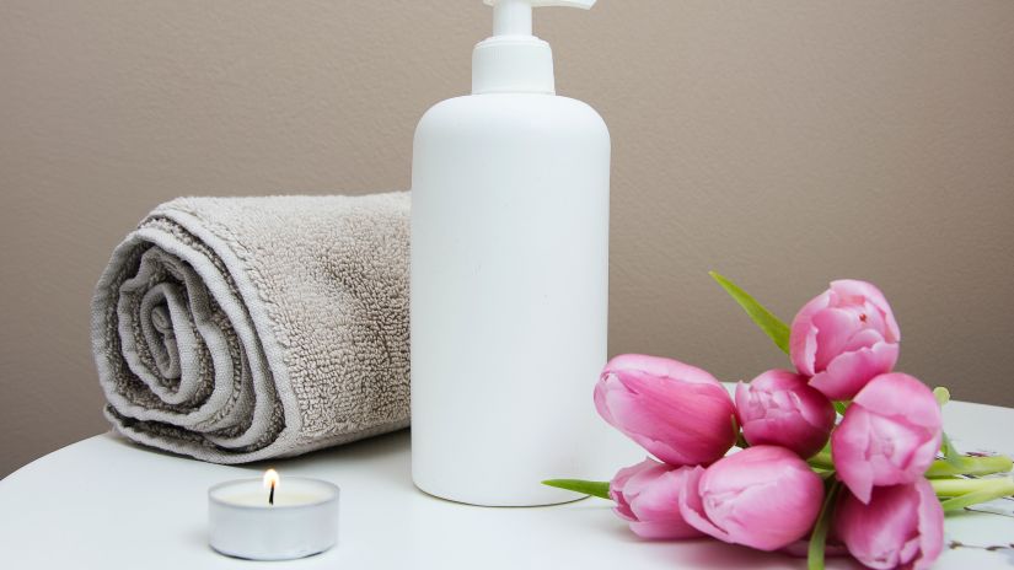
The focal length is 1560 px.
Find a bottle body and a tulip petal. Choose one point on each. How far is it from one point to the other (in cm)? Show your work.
Bottle body: pixel (507, 296), depth ≈ 54.0 cm
Tulip petal: pixel (668, 408), depth ≈ 49.6 cm
Gap across the image ≈ 6.2 cm
Depth gap = 54.0 - 49.6 = 4.4 cm
Distance = √(gap across the image² + depth gap²) = √(6.2² + 4.4²) = 7.6 cm
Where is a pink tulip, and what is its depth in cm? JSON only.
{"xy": [754, 498], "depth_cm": 46.1}
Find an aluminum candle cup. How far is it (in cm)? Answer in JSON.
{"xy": [274, 520], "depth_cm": 48.4}
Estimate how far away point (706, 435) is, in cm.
49.8
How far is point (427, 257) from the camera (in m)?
0.56
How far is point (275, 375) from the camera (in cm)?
57.4
